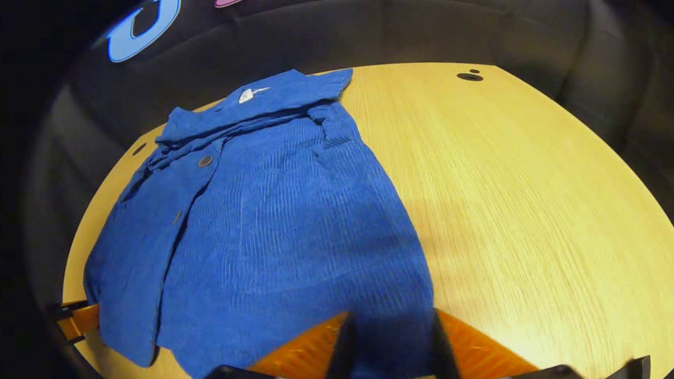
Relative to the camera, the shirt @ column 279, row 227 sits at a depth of 0.193 meters.
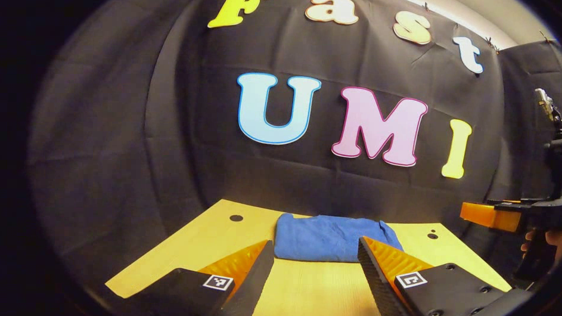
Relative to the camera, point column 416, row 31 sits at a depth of 0.511 meters.
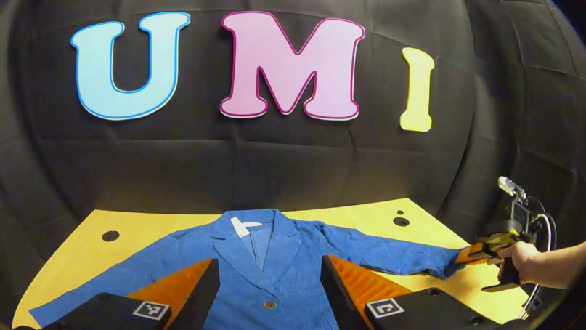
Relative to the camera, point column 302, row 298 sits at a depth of 0.346 meters.
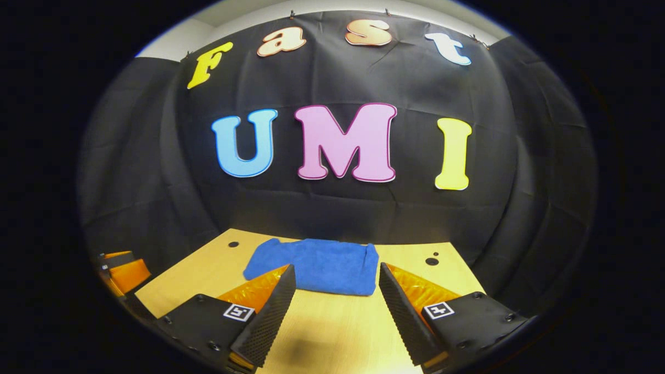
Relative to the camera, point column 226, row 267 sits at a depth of 0.520 meters.
